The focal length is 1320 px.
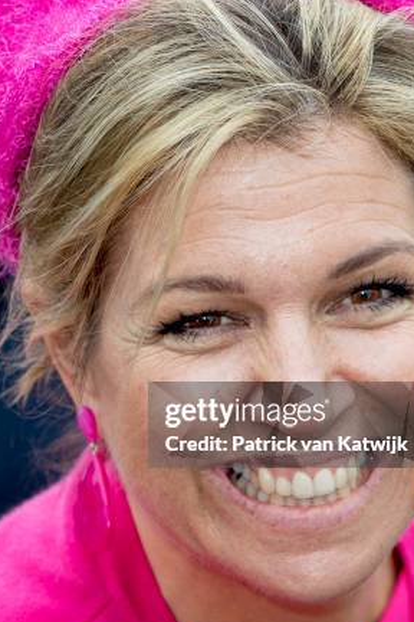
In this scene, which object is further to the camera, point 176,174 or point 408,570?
point 408,570

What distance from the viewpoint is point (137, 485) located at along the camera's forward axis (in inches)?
73.5

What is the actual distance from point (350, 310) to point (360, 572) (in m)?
0.35

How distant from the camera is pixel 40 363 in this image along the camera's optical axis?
224cm

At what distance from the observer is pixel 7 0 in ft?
6.61

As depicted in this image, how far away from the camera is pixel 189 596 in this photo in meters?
2.07

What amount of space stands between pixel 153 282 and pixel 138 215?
0.10 metres

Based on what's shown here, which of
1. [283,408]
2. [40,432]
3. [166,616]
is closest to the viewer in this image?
[283,408]

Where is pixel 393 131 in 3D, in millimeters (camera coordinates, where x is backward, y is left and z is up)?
(-1851, -263, 252)

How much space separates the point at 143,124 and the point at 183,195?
0.39 ft

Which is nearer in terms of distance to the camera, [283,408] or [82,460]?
[283,408]

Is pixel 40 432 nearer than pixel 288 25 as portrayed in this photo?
No

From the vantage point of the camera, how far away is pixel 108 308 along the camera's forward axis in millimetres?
1892

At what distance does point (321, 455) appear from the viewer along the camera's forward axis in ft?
5.74

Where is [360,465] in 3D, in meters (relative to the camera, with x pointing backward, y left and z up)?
(-1.80, -0.21, -0.21)

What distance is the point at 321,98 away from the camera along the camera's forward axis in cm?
181

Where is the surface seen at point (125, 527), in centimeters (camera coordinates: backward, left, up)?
(-213, 13, -35)

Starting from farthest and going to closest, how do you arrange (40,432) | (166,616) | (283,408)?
(40,432), (166,616), (283,408)

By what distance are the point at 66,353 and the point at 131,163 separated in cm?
37

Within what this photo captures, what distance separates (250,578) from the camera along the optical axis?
180 centimetres

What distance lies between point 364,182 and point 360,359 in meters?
0.25

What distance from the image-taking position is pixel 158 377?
5.85 ft

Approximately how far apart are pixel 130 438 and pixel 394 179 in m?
0.52
